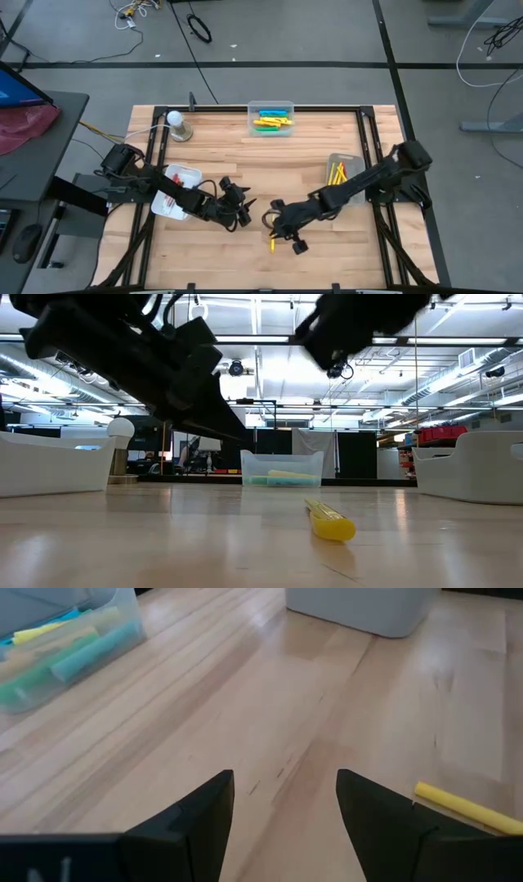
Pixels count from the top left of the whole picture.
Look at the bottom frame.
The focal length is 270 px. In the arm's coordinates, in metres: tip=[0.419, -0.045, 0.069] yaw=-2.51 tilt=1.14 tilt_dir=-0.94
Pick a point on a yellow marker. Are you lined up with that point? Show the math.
Yellow marker: pixel (462, 808)
Going straight down, the gripper lands at: (280, 854)
Gap right in the picture ≈ 0.119 m
Gap up in the picture ≈ 0.024 m
Picture right, in the arm's axes = (cos(yaw), sin(yaw)) = (cos(-2.51), sin(-2.51)) = (-0.807, -0.590)
Picture up, in the arm's axes = (-sin(yaw), cos(yaw)) = (0.590, -0.807)
Move = gap right × picture right + gap up × picture up = 0.119 × (-0.807, -0.590) + 0.024 × (0.590, -0.807) = (-0.082, -0.090) m
Target = tip + move = (0.419, -0.045) + (-0.082, -0.090) = (0.337, -0.135) m
Length of the move = √((-0.082)² + (-0.090)²) = 0.122 m
Lined up (within 0.02 m)? 0.122 ≥ 0.02, so no
